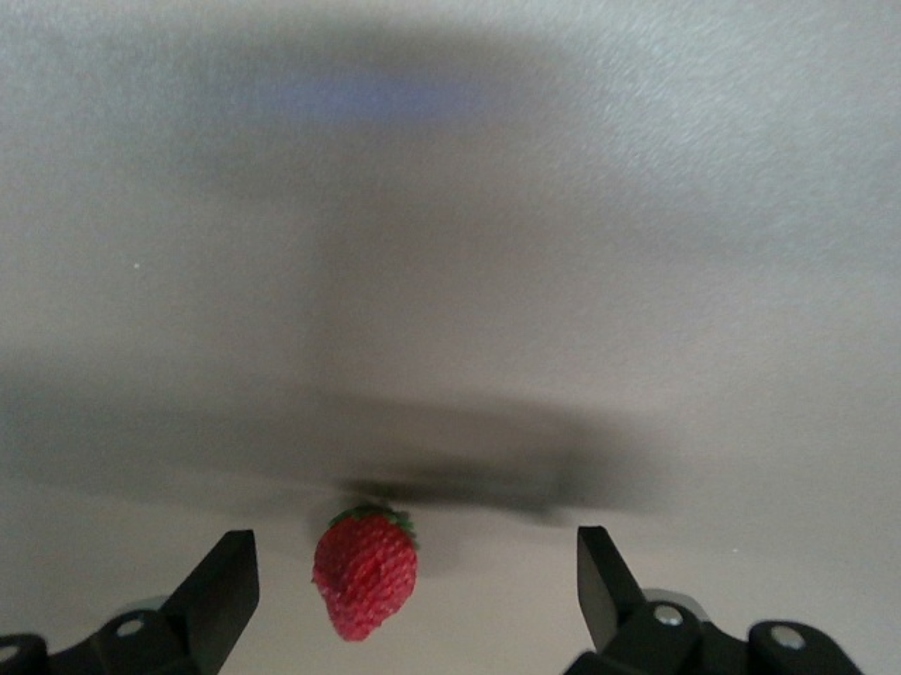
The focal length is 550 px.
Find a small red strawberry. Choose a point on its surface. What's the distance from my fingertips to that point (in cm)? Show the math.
Where the fingertips would meet: pixel (418, 537), depth ≈ 16.4 cm
Small red strawberry: pixel (363, 566), depth ≈ 15.4 cm
Forward = object depth − fingertip depth = 15.4 − 16.4 = -1.0 cm
Right of the fingertips ≈ -1.5 cm
Down from the fingertips ≈ 0.5 cm
Total distance = √(forward² + right² + down²) = √((-1.0)² + (-1.5)² + 0.5²) = 1.9 cm
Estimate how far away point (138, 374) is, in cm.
15.7
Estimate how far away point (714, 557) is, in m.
0.171
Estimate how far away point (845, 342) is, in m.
0.139
